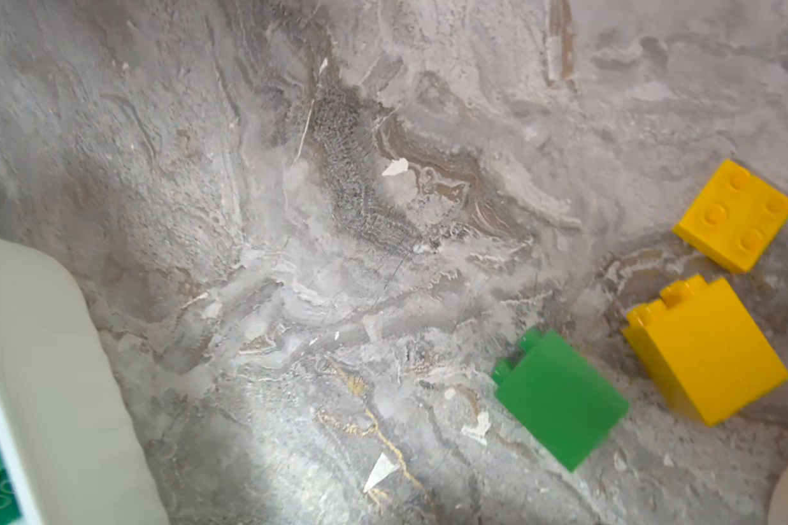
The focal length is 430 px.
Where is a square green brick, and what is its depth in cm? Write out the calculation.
Pixel: (569, 407)
Endpoints: (525, 427), (587, 362)
Apparent size = √((587 - 525)² + (427 - 362)²) = 90 px
Actual size ≈ 3.2 cm
Distance from the camera = focal length · actual size / apparent size = 430 · 3.2 / 90 = 15.3 cm
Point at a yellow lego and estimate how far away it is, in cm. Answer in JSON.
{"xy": [734, 218], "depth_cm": 17.0}
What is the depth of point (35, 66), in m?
0.23
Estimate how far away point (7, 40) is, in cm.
23.9
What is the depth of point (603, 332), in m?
0.18
